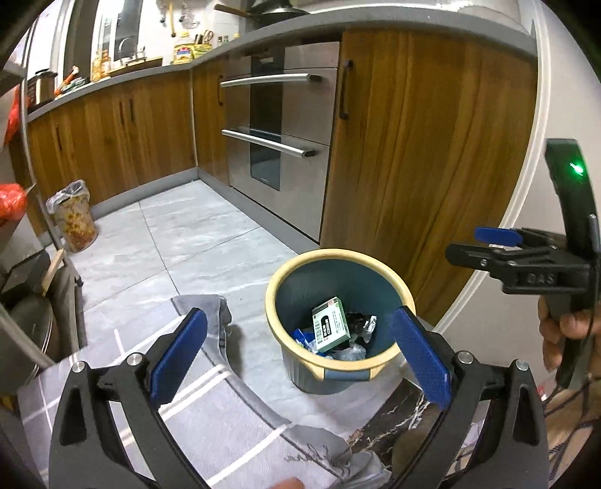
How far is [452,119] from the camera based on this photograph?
0.997ft

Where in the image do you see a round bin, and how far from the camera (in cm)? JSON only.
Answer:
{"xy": [339, 313], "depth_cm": 48.1}

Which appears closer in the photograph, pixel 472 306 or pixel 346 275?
pixel 472 306

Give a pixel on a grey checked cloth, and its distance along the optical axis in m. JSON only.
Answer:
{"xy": [210, 413], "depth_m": 0.237}

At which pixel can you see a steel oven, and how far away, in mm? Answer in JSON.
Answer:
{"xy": [278, 124], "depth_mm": 658}

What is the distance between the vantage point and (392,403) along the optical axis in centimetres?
44.0

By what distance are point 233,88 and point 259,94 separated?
198 mm

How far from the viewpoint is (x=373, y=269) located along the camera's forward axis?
453 millimetres

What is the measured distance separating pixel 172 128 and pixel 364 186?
3.991ft

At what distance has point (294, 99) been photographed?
1.849 ft

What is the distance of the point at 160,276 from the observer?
0.734 m

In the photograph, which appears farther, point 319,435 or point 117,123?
point 117,123

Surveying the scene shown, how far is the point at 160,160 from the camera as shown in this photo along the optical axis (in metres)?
1.160

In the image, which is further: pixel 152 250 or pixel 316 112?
pixel 152 250

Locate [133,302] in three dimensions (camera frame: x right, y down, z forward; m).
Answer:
(-0.560, 0.191, 0.627)

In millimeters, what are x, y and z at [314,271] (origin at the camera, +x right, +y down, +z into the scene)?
(35, 51, 479)

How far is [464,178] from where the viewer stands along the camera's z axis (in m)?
0.337

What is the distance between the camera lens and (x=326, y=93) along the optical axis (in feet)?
1.582

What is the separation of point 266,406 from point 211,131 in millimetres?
1188

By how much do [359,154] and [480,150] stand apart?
282mm
